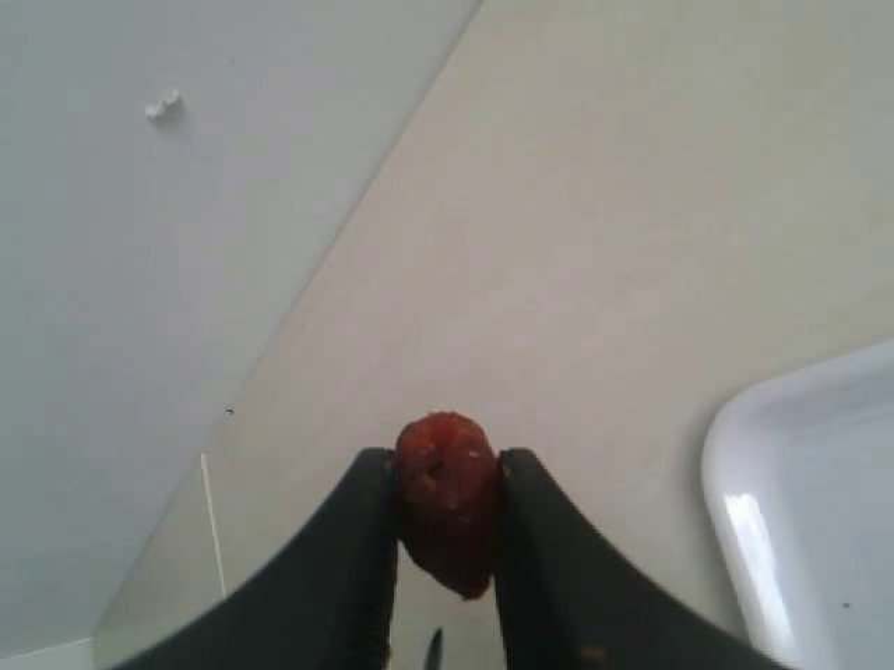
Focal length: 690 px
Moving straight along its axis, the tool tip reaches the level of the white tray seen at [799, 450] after 3 inches.
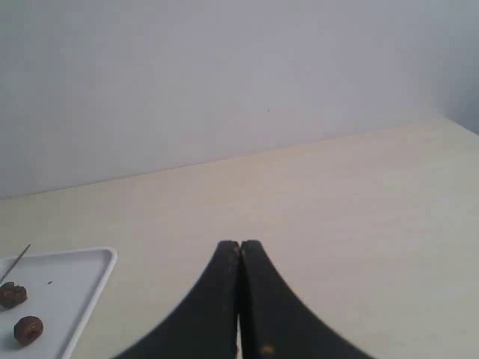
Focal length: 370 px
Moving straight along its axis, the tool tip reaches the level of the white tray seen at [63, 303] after 10 inches.
